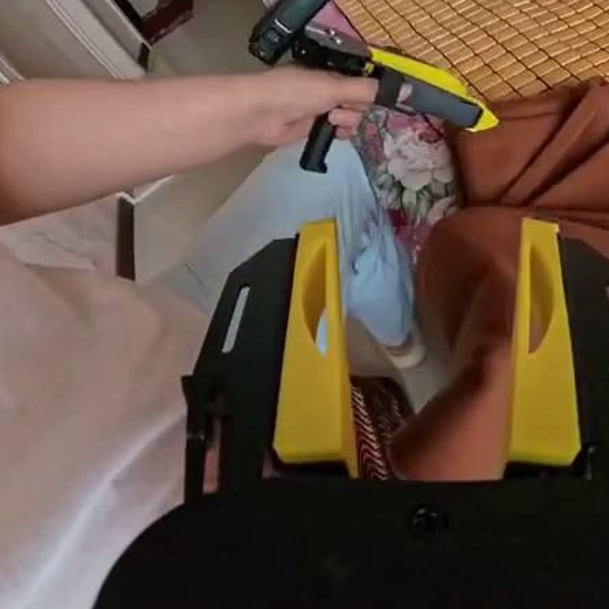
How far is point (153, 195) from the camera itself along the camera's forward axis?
1.74 metres

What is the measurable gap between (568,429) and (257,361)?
0.06 meters

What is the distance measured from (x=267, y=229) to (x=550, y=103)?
0.29 meters

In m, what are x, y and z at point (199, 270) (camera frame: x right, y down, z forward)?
(-0.094, -0.027, 0.344)

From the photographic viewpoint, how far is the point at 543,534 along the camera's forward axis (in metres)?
0.04

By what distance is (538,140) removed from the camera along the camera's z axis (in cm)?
26.6

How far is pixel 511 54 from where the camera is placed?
322mm

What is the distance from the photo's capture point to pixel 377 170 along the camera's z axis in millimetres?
400

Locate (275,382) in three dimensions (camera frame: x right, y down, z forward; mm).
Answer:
(-6, 16, 79)

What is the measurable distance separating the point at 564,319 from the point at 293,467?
62 millimetres

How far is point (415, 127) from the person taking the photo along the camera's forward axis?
0.38 meters

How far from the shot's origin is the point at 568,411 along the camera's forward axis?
58mm

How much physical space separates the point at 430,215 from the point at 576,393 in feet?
1.03

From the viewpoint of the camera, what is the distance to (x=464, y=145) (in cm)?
29.9

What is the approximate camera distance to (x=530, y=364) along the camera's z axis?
2.63 inches

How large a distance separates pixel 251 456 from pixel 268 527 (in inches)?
0.65

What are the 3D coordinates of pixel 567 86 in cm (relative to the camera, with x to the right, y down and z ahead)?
(25.6, -21.4, 27.8)

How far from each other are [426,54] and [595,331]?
1.468 ft
